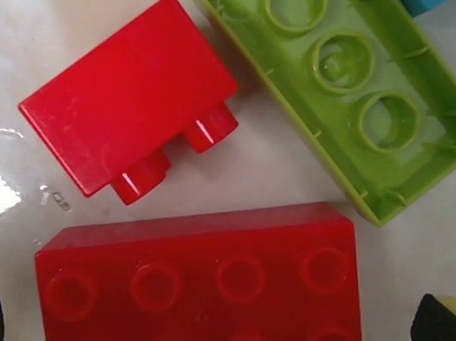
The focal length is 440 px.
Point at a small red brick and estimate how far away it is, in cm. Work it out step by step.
Location: (130, 98)
Opposite edges: (62, 164), (215, 51)
Span in the image = √((215 - 62)² + (164 - 51)²) = 190 px
True span ≈ 3.1 cm
Distance = focal length × true span / span in the image = 440 × 3.1 / 190 = 7.2 cm
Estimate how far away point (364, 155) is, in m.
0.096
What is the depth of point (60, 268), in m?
0.085
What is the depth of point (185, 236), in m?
0.086
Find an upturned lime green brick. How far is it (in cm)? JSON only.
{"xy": [344, 64], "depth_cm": 9.5}
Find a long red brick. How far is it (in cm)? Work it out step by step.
Location: (198, 300)
Opposite edges: (43, 317), (357, 284)
Span in the image = √((357 - 43)² + (317 - 284)²) = 316 px
True span ≈ 6.2 cm
Distance = focal length × true span / span in the image = 440 × 6.2 / 316 = 8.6 cm
